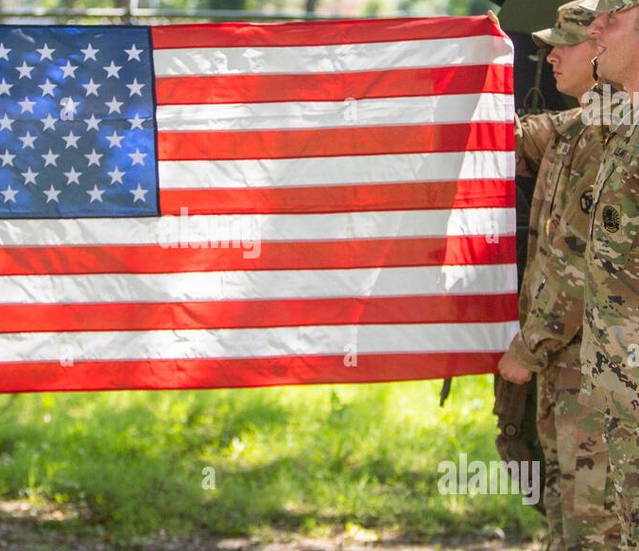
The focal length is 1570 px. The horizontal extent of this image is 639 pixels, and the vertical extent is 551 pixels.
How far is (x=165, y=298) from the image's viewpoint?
5168mm

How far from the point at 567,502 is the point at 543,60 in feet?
4.89

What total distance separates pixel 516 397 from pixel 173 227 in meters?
1.32

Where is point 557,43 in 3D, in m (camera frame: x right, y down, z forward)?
(0.73, -0.72, 4.90)

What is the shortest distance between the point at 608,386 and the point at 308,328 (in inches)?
48.5

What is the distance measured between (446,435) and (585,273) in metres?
4.54

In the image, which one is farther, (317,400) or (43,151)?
(317,400)

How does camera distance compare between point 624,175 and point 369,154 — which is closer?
point 624,175

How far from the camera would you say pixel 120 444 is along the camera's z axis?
8910 millimetres

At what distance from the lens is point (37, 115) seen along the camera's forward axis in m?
5.10

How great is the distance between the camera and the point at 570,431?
4.95 metres

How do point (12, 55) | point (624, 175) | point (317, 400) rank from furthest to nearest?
point (317, 400) → point (12, 55) → point (624, 175)

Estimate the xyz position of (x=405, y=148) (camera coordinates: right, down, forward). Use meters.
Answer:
(0.29, -0.43, 5.30)

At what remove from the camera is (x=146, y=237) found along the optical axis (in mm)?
5168

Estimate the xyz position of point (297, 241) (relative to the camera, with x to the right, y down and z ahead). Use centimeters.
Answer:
(-7, -11, 525)

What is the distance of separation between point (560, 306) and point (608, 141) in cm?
62

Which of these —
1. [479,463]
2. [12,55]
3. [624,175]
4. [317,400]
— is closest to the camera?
[624,175]

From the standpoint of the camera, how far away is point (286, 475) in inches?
329

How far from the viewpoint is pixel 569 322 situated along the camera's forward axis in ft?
16.1

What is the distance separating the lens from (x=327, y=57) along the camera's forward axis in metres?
5.30

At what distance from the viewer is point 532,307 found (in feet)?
16.4

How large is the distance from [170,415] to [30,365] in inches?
179
